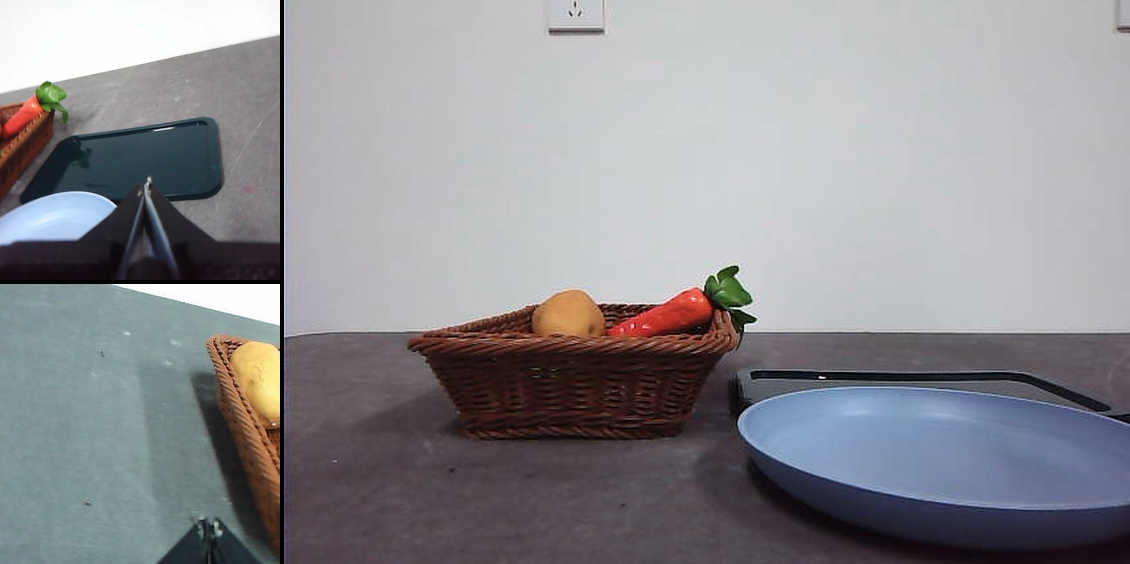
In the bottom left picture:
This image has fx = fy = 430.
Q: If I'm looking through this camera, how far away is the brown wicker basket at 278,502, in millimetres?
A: It's 243 mm away.
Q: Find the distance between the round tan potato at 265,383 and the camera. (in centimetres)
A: It's 37.6 cm away.
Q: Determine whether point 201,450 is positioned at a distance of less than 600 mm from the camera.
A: Yes
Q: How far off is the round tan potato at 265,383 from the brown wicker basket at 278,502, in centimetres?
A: I'd say 15.9 cm.
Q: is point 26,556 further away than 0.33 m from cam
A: No
